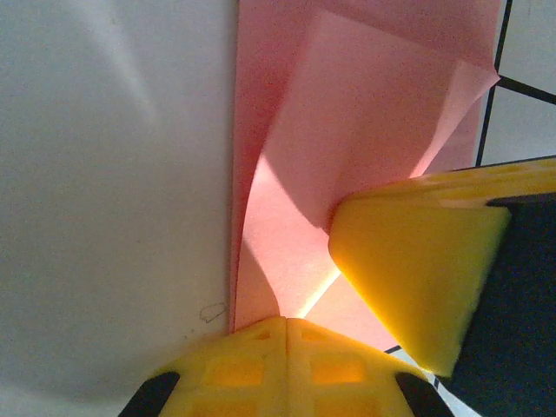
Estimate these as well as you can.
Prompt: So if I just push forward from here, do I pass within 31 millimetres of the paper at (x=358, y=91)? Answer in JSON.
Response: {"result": false}

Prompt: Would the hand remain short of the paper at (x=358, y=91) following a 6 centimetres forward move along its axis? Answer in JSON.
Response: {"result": false}

